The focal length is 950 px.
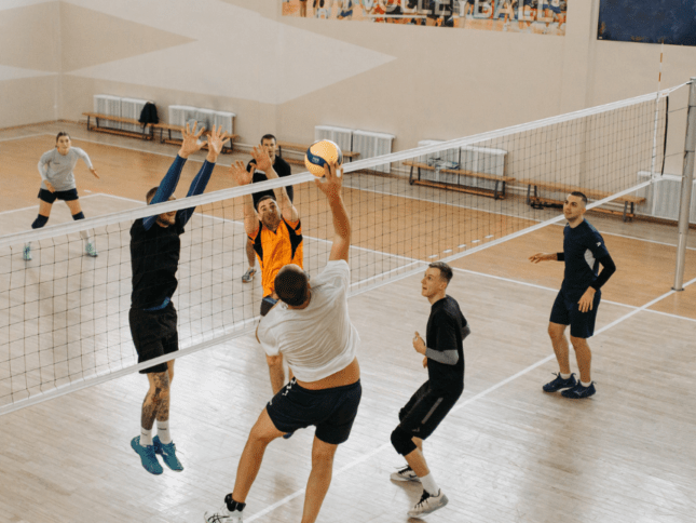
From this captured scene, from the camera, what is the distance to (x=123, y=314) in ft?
34.0

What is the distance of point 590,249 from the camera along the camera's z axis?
27.3ft

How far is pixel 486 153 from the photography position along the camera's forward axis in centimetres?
1663

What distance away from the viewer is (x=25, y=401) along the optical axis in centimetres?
588

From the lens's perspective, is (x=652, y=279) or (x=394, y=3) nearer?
(x=652, y=279)

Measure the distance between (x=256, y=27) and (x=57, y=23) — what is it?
19.2ft

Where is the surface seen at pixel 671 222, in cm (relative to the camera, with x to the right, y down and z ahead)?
(496, -61, 1510)

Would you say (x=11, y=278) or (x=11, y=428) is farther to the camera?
(x=11, y=278)

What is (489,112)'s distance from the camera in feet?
54.1

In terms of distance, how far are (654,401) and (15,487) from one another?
5.54 m

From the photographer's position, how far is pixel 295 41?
60.1 feet

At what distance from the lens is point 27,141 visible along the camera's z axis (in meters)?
20.0

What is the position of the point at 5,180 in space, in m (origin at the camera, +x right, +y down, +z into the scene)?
(-6.04, -1.42, 16.36)

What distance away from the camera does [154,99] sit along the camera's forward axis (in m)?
20.5

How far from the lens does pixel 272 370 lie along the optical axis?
7.49m

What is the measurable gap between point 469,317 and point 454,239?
292 cm

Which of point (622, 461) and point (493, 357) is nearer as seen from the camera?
point (622, 461)

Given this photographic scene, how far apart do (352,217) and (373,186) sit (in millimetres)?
2510

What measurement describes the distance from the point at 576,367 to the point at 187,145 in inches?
194

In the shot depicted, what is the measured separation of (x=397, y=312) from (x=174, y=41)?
11.4 meters

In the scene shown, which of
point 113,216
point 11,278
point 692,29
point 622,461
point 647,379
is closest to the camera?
point 113,216

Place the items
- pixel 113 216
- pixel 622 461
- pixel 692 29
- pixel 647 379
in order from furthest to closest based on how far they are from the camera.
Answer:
1. pixel 692 29
2. pixel 647 379
3. pixel 622 461
4. pixel 113 216

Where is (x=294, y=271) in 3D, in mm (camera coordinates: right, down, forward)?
(-291, 55, 5113)
